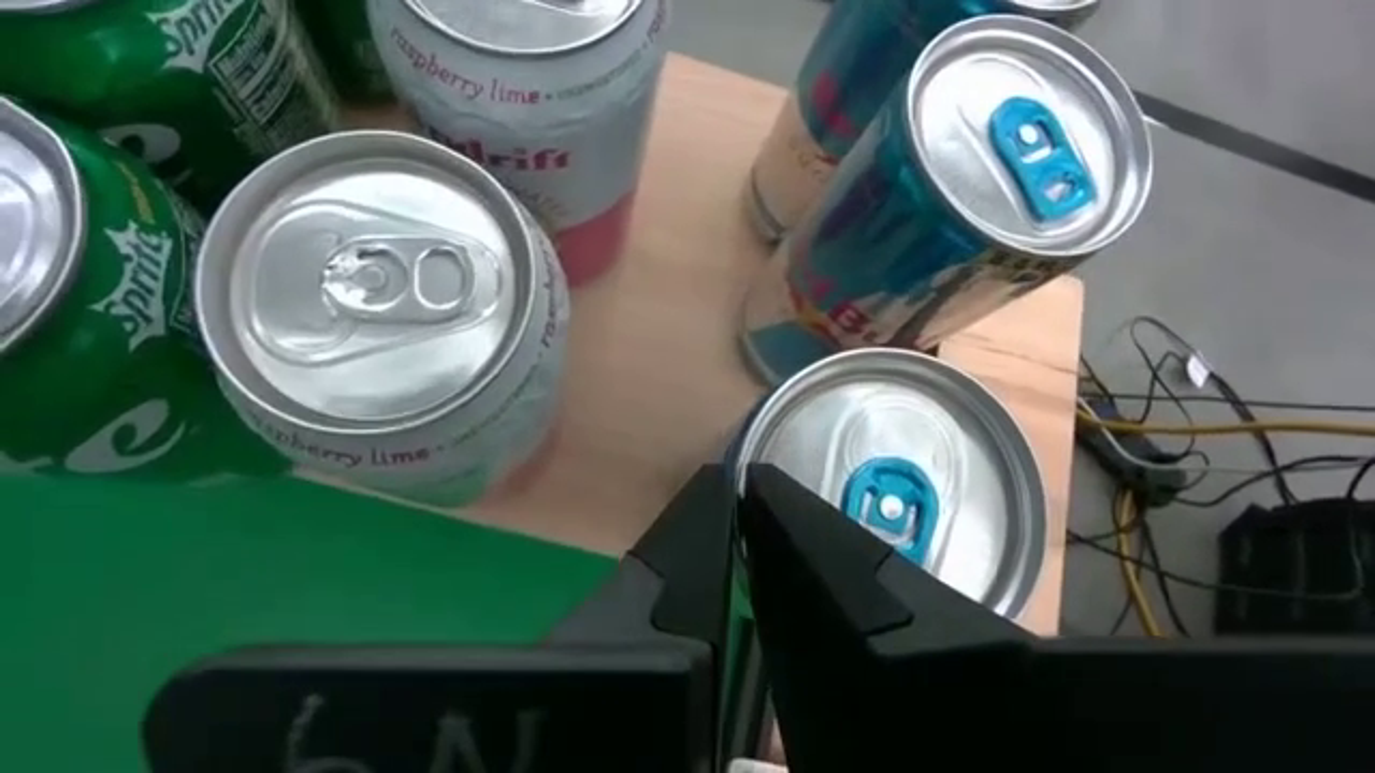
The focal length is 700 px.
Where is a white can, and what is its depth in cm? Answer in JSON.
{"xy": [383, 290], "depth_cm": 11.6}
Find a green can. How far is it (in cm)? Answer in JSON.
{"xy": [112, 406], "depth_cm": 12.3}
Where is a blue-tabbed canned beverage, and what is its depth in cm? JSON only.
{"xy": [991, 185], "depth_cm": 13.0}
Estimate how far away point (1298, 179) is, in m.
1.65
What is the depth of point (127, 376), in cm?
12.2
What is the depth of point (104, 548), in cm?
33.3
